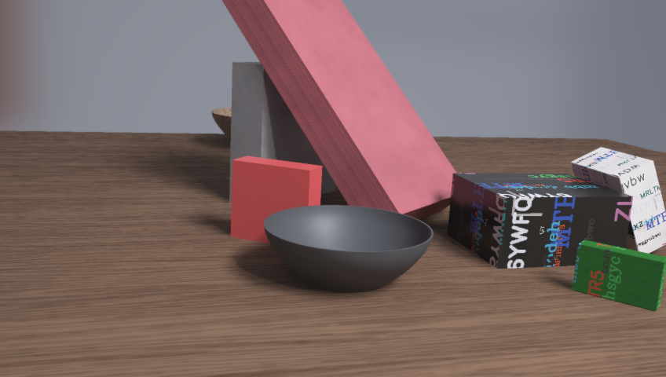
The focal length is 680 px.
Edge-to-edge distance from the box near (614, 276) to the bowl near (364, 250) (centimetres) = 9.4
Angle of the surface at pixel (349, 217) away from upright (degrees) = 25
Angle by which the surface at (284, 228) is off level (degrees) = 60
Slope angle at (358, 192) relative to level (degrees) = 90
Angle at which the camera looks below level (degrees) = 12
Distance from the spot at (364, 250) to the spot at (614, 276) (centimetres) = 16.3
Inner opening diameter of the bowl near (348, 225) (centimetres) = 10.7
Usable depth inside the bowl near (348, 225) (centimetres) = 3.1
